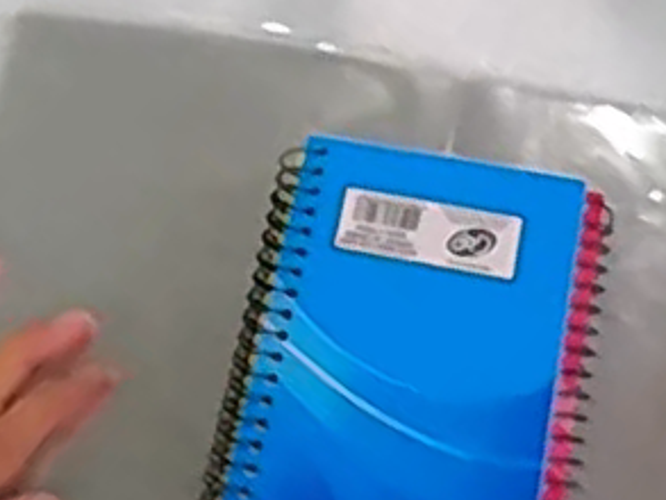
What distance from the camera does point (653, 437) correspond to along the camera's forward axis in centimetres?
40.1

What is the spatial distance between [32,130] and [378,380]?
166 millimetres

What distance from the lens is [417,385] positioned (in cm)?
35.2

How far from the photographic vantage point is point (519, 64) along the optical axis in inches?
17.61

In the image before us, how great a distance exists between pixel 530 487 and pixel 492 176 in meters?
0.089

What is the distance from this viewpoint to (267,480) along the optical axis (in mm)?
340

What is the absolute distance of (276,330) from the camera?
0.357 meters

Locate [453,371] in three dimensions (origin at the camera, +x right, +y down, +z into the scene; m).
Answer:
(0.032, 0.033, 0.353)

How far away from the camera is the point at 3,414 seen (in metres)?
0.388

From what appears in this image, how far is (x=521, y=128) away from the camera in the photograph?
43.9 cm

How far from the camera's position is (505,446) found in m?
0.343

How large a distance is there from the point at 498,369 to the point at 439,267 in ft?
0.110

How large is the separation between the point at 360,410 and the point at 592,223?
0.085 meters

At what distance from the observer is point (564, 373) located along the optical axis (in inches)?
13.94

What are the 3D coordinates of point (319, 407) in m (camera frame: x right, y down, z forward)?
(-0.004, 0.043, 0.350)

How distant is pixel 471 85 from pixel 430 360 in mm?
124

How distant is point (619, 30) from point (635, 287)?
95mm

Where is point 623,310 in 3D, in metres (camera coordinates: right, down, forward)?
(0.091, 0.019, 0.414)
